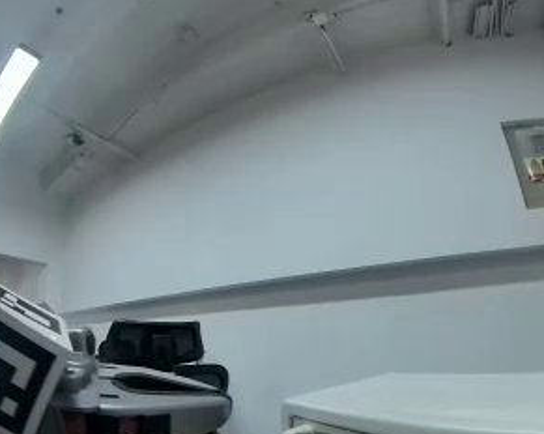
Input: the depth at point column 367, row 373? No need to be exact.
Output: ~1.3 meters.
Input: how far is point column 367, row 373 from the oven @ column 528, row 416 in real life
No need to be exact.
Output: ~1.4 meters.
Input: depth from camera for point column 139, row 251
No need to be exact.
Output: ~2.6 meters.
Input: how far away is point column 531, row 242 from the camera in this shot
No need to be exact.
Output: ~1.1 meters.
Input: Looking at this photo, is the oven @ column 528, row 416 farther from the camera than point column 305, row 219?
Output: Nope.
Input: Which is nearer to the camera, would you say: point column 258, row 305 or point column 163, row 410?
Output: Point column 163, row 410.
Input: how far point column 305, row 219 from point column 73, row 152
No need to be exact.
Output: ~3.0 meters.
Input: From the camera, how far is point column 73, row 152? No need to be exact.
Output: ~3.1 meters.
